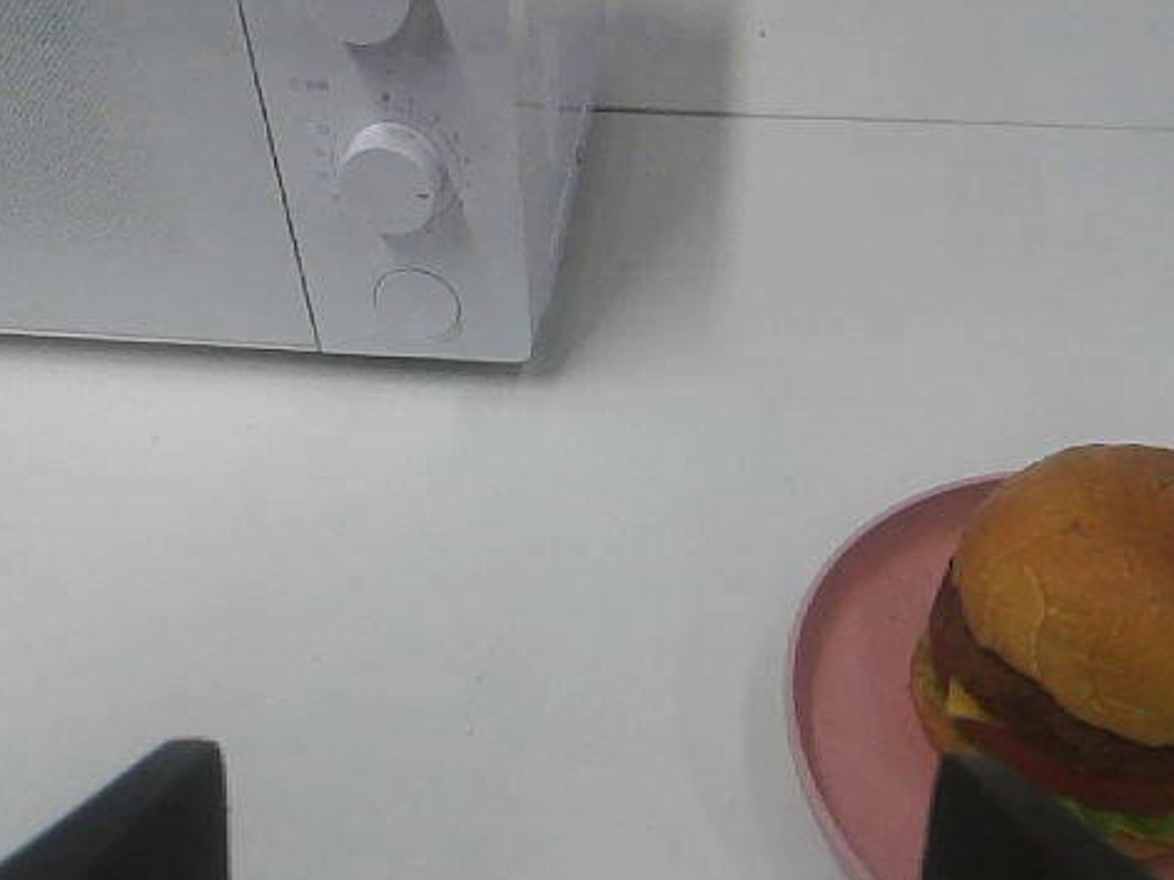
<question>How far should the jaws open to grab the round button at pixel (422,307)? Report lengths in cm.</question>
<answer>Just about 3.5 centimeters.</answer>
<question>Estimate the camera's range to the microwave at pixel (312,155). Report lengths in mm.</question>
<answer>Looks like 467 millimeters.</answer>
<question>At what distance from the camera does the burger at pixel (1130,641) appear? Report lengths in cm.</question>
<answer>The burger at pixel (1130,641) sits about 31.8 centimeters away.</answer>
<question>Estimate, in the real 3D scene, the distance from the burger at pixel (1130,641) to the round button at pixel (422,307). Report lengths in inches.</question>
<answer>Around 12.0 inches, point to point.</answer>
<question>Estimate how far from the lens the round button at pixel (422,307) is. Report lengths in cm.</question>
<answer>Approximately 51.1 centimeters.</answer>
